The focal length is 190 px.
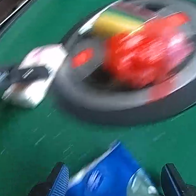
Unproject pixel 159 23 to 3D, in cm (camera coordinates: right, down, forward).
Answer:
(5.0, -6.5, 15.1)

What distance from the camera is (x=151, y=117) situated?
140 millimetres

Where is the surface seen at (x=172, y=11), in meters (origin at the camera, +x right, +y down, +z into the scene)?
(0.087, -0.109, 0.209)

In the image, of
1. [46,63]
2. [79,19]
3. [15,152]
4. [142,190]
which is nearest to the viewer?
[142,190]

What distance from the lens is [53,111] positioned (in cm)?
19.4

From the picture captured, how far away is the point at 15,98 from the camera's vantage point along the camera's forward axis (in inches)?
8.25

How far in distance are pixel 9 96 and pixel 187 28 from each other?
0.213 metres

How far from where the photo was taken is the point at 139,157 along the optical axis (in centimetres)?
12.8

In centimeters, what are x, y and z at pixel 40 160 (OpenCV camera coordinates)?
(-5.3, 5.6, 16.6)

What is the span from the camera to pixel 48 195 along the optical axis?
8.2 cm

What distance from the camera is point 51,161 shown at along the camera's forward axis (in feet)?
0.525

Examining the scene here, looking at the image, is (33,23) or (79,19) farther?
(33,23)

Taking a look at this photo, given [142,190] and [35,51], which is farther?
[35,51]

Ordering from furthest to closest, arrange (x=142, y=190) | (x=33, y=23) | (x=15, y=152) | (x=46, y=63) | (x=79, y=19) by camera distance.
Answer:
(x=33, y=23) > (x=79, y=19) > (x=46, y=63) > (x=15, y=152) > (x=142, y=190)

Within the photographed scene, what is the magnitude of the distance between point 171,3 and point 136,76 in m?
0.148

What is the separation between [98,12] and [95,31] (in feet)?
0.214

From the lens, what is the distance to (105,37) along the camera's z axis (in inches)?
8.78

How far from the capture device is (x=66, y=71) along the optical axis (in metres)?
0.217

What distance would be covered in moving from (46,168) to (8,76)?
3.36 inches

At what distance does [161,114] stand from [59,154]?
9.1 centimetres

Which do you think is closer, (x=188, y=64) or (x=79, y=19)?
(x=188, y=64)

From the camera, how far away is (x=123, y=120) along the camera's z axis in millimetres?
151

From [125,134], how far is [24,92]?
0.118 m
